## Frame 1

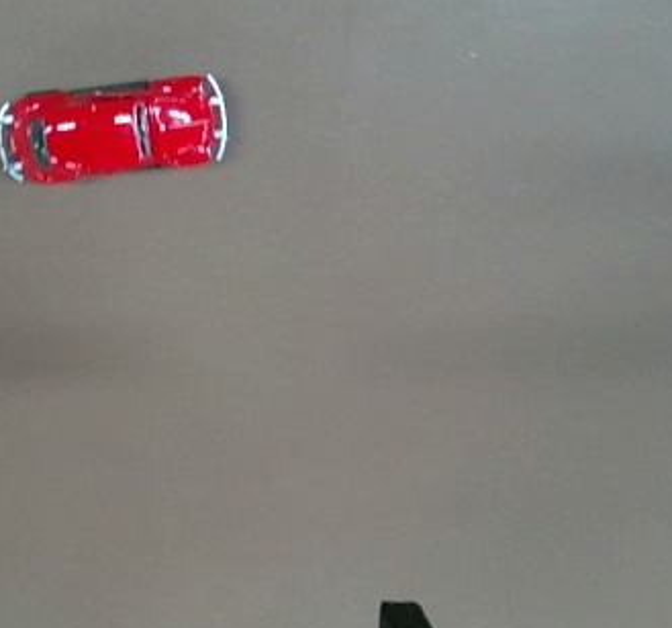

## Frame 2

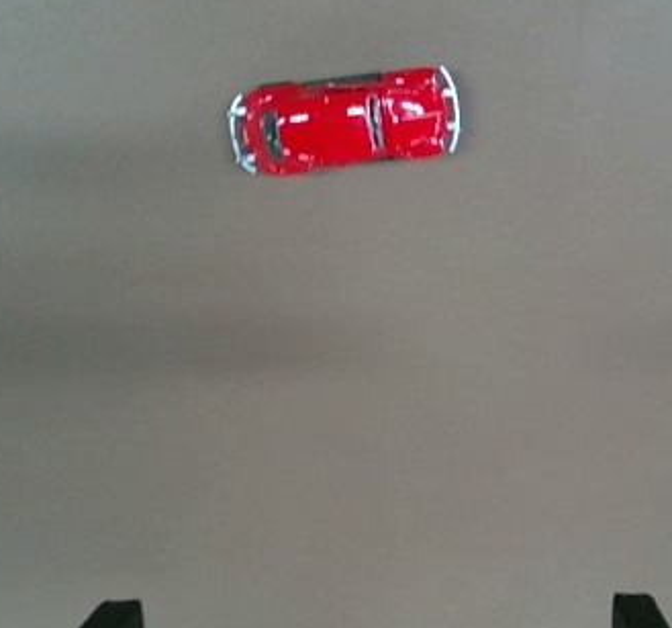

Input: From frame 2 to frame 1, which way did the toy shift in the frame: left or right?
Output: left
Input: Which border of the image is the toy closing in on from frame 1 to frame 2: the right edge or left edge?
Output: right edge
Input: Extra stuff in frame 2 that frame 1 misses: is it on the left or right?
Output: left
